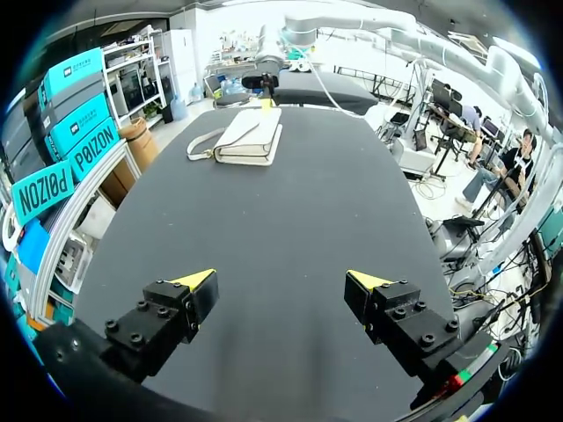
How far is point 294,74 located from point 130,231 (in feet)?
5.70

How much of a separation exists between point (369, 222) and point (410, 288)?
0.25m

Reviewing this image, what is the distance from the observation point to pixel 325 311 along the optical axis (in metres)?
0.20

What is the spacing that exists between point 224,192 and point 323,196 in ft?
0.61

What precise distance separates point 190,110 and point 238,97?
2.49 metres

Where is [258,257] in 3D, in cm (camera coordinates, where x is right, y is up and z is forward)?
(-3.3, -6.9, 25.7)

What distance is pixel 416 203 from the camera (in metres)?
0.33

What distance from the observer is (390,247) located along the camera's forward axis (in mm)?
262

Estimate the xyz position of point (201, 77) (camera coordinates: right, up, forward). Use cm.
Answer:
(-194.3, 316.0, 337.4)

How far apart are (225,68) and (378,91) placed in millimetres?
3850

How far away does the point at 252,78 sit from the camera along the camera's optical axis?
1.487ft

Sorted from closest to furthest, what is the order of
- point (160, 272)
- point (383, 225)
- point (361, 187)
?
1. point (160, 272)
2. point (383, 225)
3. point (361, 187)

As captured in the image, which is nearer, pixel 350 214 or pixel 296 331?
pixel 296 331

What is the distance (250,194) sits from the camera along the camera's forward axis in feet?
1.12

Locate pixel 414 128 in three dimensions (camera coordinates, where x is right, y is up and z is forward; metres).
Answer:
(1.489, 0.889, 1.543)

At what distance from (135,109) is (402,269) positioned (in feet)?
11.72

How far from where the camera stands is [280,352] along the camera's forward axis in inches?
6.68

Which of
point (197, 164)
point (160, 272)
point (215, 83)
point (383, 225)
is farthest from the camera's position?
point (215, 83)

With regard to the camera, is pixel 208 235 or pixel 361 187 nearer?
pixel 208 235

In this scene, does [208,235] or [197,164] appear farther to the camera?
[197,164]

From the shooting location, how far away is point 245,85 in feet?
1.59

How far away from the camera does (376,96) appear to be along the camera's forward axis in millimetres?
3601

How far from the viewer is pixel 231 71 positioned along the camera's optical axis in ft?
11.78
